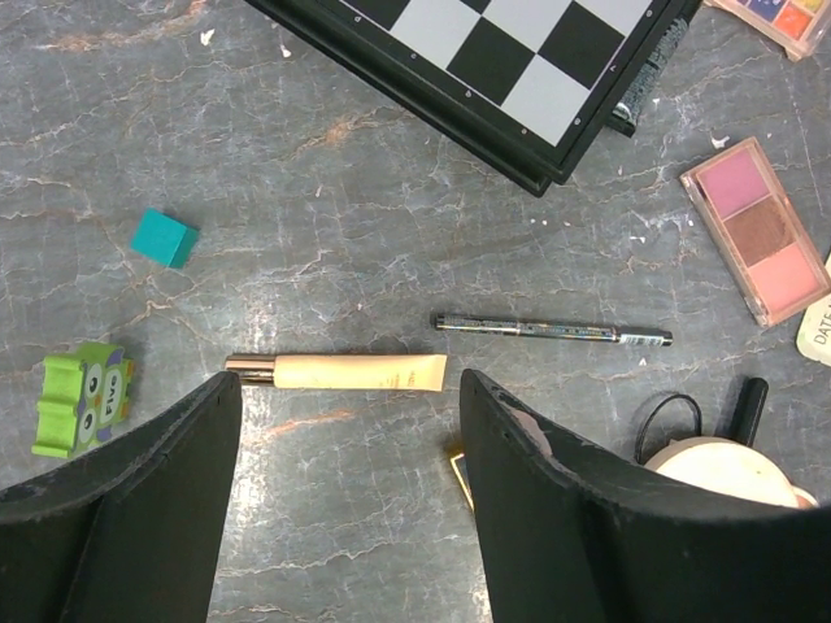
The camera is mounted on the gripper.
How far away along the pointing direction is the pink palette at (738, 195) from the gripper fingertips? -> ~18.2 cm
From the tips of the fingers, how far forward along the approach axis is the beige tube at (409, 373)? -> ~9.6 cm
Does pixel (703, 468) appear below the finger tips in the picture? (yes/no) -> Yes
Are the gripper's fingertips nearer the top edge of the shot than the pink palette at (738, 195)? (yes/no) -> No
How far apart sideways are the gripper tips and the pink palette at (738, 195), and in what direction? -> Right by 23.0 cm
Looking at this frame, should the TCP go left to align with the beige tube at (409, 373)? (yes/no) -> No
